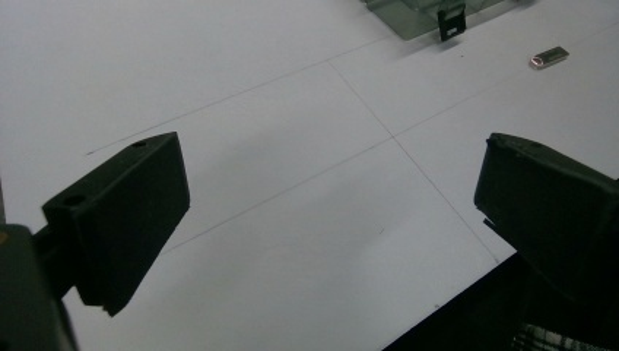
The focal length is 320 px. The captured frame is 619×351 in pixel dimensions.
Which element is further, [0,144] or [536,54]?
[536,54]

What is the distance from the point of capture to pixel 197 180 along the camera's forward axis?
0.690ft

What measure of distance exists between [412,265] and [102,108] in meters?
0.24

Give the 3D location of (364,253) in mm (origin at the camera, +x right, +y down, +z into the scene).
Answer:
(33, 47, 191)

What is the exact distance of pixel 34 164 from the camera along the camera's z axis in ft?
0.69

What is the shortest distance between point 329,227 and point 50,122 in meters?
0.21

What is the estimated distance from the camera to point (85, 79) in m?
0.25

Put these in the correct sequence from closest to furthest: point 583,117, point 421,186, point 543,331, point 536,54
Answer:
point 543,331
point 421,186
point 583,117
point 536,54

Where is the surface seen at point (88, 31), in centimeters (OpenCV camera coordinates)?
(-19.5, -12.7, 27.7)

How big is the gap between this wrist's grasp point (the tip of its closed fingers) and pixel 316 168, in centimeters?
11.1

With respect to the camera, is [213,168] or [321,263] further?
[213,168]

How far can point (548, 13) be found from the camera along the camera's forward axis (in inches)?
12.32

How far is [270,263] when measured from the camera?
0.18 meters

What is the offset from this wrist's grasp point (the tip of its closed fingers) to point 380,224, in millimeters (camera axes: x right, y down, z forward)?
(40, 35, 93)

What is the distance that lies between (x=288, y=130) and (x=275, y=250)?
8.9cm

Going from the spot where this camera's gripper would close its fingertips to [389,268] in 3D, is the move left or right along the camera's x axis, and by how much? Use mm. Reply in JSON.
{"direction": "right", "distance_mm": 42}

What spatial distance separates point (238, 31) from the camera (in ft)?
0.94

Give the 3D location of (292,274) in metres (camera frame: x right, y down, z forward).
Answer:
(-0.010, 0.057, 0.183)

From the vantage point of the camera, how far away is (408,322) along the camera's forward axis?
0.567 ft

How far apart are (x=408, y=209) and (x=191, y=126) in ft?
0.54

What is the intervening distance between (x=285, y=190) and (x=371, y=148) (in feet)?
0.23

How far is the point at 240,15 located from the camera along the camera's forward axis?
0.30 m

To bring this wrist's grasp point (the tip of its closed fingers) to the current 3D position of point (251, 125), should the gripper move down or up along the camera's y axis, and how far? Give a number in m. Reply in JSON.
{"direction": "up", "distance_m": 0.033}

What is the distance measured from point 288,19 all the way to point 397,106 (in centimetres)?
13.6

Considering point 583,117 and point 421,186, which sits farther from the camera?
point 583,117

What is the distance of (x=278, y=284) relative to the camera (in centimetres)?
18.0

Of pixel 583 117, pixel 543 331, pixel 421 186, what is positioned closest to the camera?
pixel 543 331
